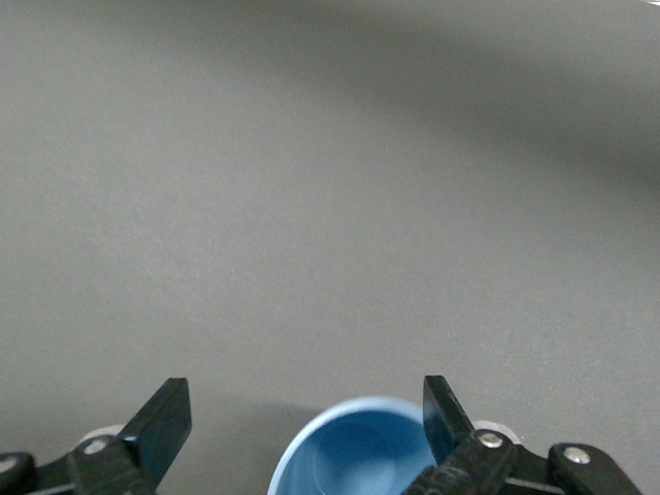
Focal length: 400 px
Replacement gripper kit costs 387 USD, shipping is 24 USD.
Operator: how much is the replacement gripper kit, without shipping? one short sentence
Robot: The replacement gripper kit costs 387 USD.
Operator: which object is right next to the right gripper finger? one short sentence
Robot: A light-blue cup is next to the right gripper finger.
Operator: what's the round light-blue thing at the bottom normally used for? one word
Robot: Drinking
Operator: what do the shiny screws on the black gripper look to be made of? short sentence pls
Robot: The screws seem to be made of metal.
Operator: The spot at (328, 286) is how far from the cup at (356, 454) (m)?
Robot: 0.105 meters
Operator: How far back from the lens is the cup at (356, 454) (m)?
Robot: 0.236 meters
